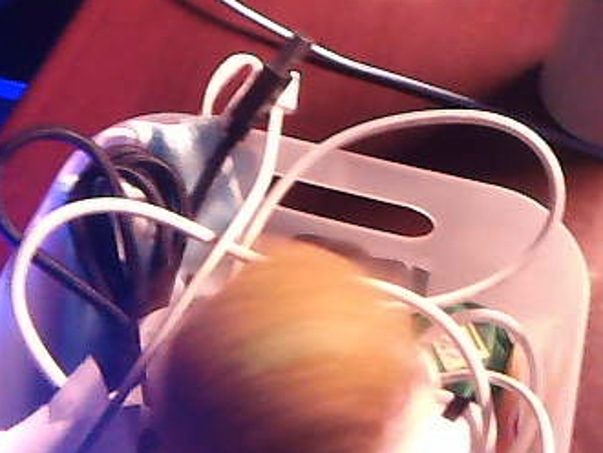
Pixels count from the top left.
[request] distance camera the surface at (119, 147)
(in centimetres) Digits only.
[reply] 24.1
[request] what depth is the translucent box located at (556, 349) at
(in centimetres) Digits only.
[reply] 21.8
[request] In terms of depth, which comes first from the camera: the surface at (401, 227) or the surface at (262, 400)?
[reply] surface at (262, 400)
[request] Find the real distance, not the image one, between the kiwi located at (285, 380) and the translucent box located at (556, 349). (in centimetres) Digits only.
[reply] 7.9
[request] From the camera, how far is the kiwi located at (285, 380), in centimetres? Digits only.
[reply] 18.3
